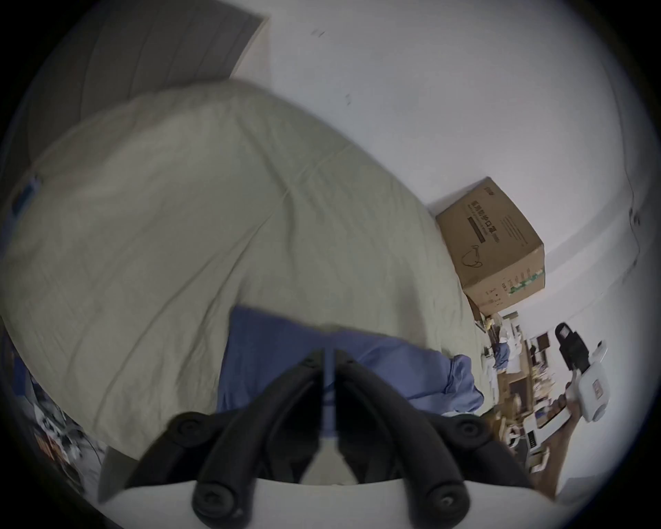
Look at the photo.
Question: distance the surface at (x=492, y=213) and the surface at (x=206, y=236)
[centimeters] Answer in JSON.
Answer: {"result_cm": 126}

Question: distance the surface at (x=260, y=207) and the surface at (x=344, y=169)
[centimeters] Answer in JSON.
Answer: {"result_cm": 40}

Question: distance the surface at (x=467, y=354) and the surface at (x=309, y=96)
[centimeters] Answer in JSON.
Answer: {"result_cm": 131}

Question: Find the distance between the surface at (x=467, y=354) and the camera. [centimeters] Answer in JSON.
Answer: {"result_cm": 55}

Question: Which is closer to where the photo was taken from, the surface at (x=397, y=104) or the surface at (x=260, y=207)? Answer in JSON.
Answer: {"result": "surface at (x=260, y=207)"}

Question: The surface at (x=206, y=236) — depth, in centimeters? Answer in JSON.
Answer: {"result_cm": 22}

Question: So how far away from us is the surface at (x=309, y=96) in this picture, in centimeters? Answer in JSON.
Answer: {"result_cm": 73}

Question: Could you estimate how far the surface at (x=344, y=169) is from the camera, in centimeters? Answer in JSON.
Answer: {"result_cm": 59}

